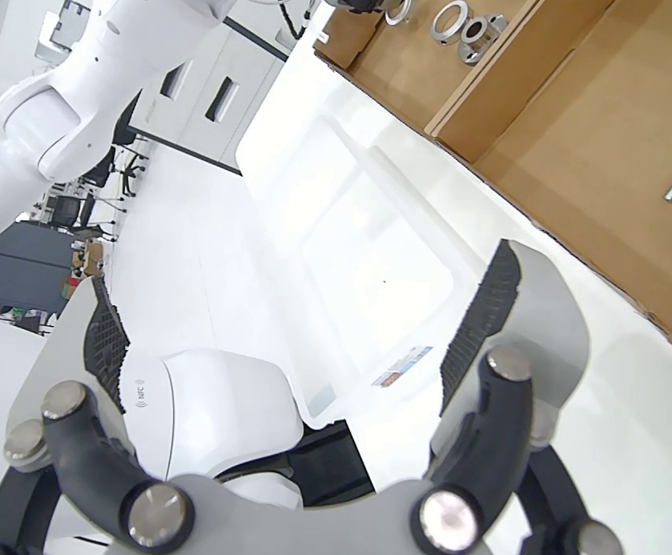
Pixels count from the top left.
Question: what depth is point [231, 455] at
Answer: 46.1cm

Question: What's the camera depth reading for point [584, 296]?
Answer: 30.0cm

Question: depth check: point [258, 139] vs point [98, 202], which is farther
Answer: point [98, 202]

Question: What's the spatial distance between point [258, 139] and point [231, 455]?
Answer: 63.6cm

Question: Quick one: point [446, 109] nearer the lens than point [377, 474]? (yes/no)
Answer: yes

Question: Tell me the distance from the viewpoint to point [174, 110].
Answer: 94.2cm

